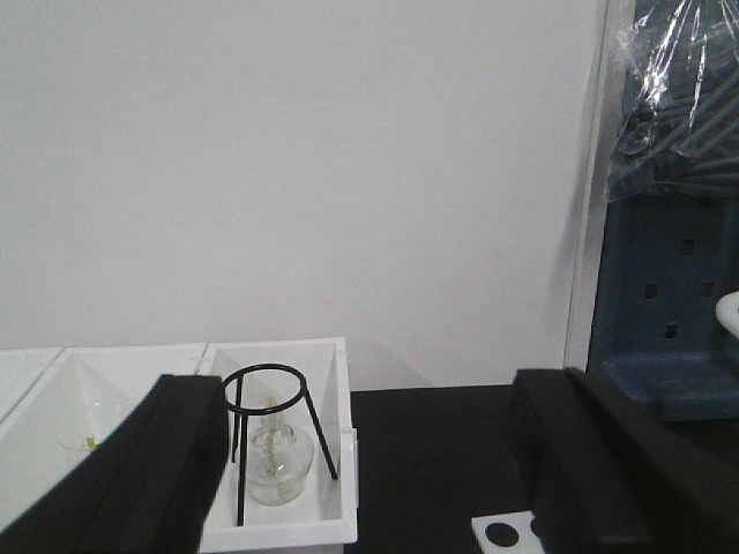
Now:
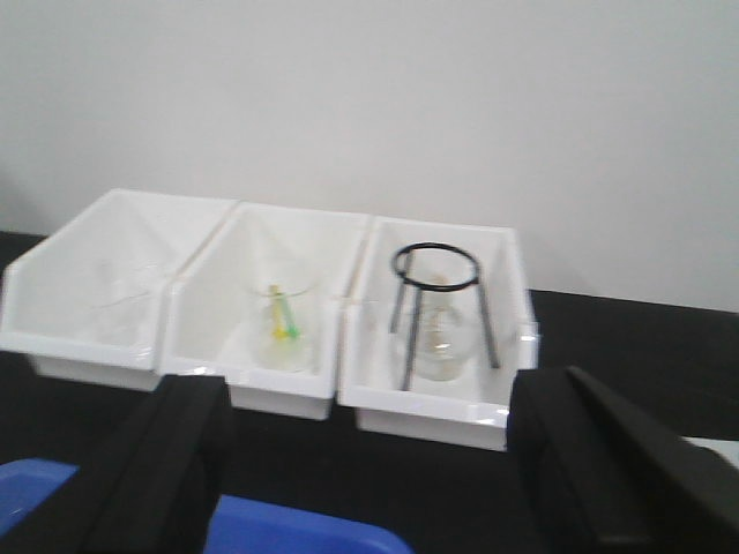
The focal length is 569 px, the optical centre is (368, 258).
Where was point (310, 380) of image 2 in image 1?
hidden
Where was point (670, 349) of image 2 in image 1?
[496, 428]
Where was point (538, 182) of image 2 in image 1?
[358, 292]
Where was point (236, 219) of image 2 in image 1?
[56, 370]
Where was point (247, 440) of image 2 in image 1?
out of view
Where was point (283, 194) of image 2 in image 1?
[111, 334]
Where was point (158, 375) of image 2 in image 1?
out of view
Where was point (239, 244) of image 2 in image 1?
[60, 395]
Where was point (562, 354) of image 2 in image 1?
[403, 451]
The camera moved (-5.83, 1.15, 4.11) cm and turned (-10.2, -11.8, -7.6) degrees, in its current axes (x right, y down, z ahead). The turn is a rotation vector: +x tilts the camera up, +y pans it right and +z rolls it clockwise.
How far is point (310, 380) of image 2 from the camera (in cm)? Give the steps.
Same point in image 1: hidden, so can't triangulate
Estimated depth ≈ 48.2 cm
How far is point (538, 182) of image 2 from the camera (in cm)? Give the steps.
Same point in image 1: (358, 292)
Lens distortion: small
Without the rotation = (358, 292) rotated by (10.2, 11.8, 7.6) degrees = (479, 196)
Parallax in x = 479 - 538 = -59 px
Pixels from centre = 479 - 368 = 111 px
Depth = (focal length * move right - pixels from centre * move ahead) / parallax = (569 * (-5.83) - 111 * 4.11) / (-59) = (-3317.27 - 456.21) / (-59) = -3773.48 / (-59) = 64.0 cm
